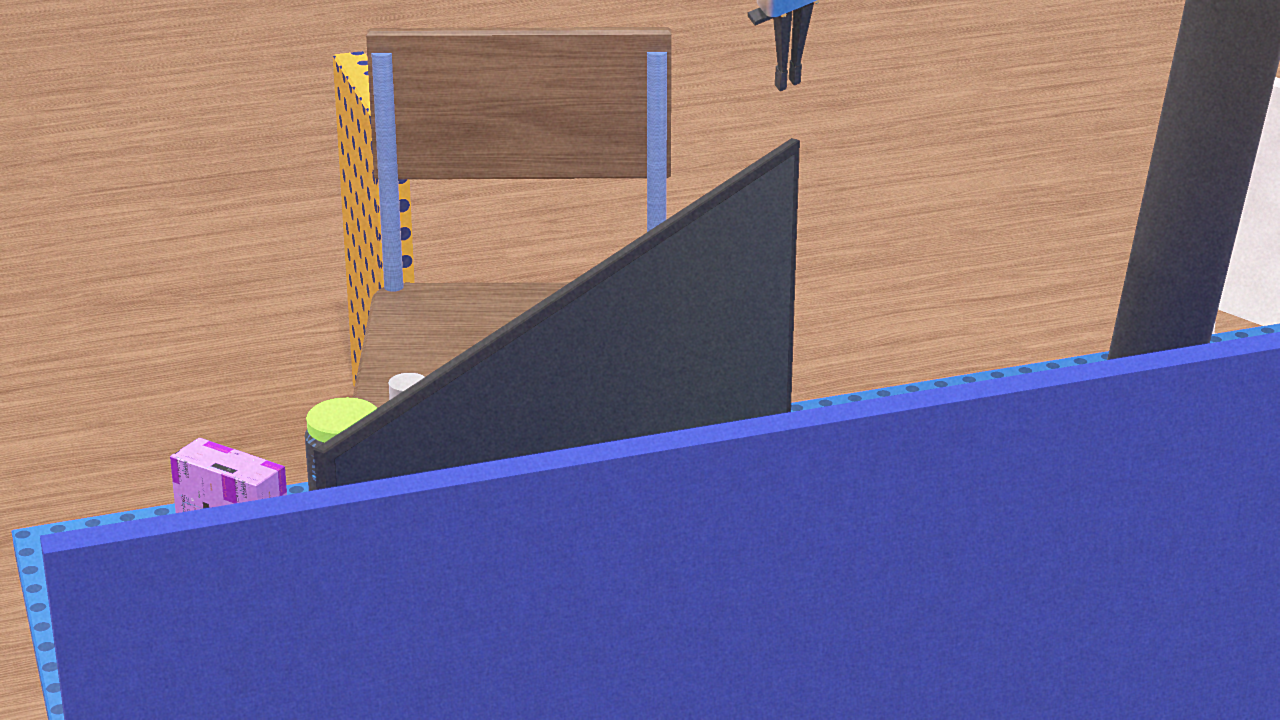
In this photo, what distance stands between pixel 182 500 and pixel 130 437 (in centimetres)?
205.9

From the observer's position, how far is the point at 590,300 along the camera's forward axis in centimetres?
168.3

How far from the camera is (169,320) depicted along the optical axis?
176.22 inches

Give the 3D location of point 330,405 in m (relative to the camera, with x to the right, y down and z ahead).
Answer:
(-0.289, 0.042, 2.288)

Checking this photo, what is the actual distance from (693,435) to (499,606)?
0.511 feet

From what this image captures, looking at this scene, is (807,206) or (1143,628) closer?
(1143,628)

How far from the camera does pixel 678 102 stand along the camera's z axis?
213.51 inches

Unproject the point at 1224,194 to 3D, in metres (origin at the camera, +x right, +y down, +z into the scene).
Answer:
(0.408, -0.115, 1.711)

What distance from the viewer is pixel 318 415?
227.1 centimetres

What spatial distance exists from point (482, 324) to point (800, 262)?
1.364 m

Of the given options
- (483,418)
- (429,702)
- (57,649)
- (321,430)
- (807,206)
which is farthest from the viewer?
(807,206)

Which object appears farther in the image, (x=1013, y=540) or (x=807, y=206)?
(x=807, y=206)

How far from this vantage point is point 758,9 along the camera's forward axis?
2.200m

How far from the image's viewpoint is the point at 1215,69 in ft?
5.431

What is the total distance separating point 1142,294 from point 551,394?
0.442m

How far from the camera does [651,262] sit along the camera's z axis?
1.742 meters

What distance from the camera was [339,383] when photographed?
4.261 metres

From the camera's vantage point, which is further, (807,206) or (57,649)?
(807,206)

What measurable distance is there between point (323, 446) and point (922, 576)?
39.4 centimetres

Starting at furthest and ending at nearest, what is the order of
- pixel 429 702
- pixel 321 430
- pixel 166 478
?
pixel 166 478, pixel 321 430, pixel 429 702

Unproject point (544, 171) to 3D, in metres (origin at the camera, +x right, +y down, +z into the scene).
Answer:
(-0.135, -0.266, 3.467)

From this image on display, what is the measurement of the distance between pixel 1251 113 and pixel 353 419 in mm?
928

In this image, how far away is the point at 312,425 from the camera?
2.256 m
